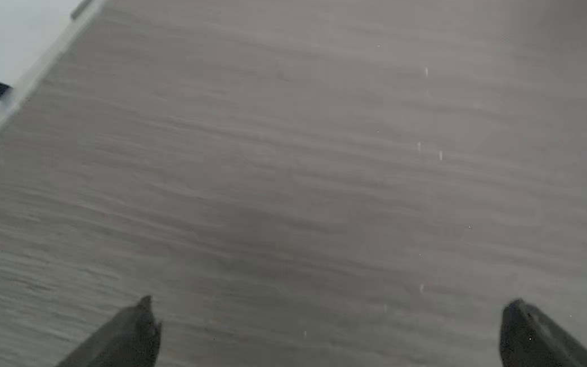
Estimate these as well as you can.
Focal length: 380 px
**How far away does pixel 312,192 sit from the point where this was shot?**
about 235 mm

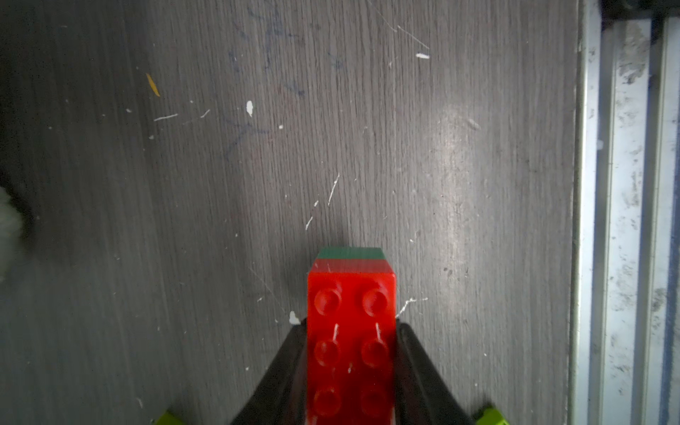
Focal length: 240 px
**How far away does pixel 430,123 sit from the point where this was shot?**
about 154 mm

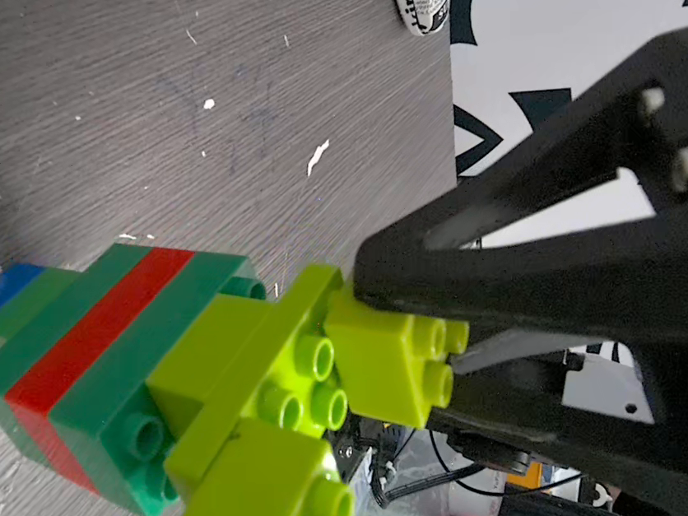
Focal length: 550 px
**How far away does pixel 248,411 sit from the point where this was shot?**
about 108 mm

